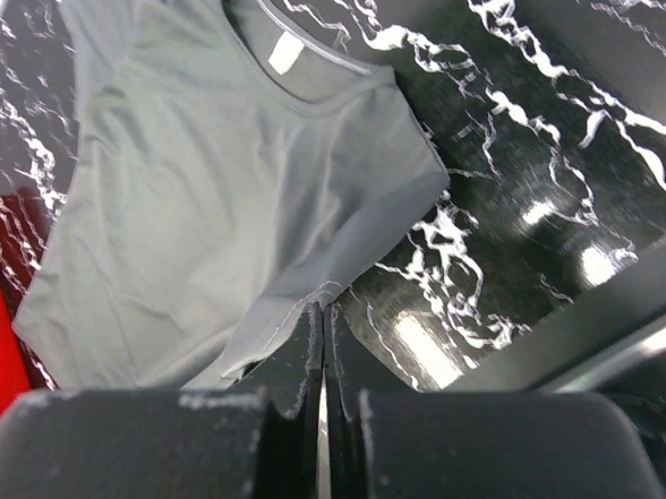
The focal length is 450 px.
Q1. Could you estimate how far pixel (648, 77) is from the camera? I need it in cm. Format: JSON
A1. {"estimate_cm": 26.8}

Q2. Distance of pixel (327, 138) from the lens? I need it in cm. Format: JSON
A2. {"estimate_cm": 36.9}

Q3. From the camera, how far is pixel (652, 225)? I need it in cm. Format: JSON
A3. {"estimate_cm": 27.4}

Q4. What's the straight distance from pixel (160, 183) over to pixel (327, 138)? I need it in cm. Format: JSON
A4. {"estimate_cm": 21.0}

